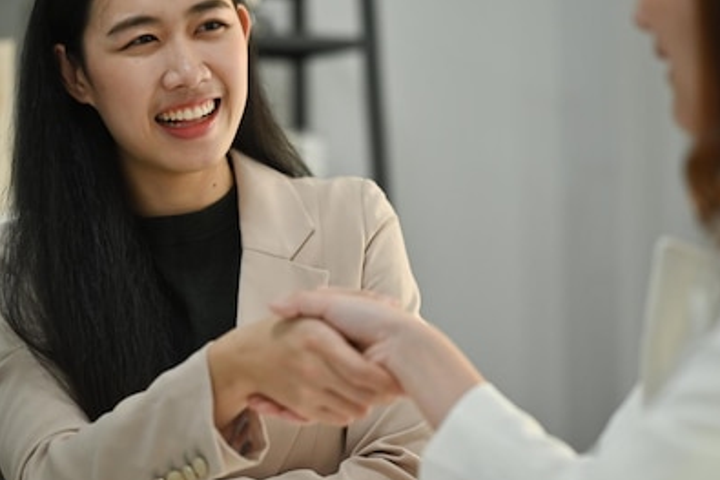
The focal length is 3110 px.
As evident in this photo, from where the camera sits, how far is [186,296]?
12.3 feet

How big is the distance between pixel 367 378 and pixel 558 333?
6206mm

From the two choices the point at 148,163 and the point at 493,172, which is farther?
the point at 493,172

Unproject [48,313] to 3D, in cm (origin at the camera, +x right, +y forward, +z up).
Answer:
(-36, 359, -8)

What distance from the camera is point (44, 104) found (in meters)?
3.87

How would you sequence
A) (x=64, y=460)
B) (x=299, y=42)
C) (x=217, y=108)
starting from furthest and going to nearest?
(x=299, y=42), (x=217, y=108), (x=64, y=460)

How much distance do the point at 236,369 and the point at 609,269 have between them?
5.96 m

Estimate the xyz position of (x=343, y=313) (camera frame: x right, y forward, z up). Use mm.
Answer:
(-14, 2743, -64)

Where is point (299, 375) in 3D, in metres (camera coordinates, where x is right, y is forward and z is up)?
(-0.05, 2.82, -0.12)

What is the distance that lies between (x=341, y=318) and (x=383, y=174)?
207 inches

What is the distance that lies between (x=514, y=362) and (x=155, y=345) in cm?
518

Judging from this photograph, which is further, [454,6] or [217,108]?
[454,6]

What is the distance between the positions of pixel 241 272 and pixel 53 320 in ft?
0.75

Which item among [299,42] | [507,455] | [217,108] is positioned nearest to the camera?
[507,455]

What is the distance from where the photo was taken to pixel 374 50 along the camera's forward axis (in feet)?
25.9

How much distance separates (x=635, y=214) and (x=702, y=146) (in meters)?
6.80

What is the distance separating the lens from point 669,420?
5.80 feet

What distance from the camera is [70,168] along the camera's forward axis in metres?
3.80

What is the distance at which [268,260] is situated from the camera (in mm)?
3651

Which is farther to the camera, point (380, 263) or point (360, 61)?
point (360, 61)

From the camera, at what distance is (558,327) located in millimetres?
8859

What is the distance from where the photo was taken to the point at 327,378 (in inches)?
109

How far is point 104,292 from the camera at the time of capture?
3.60m
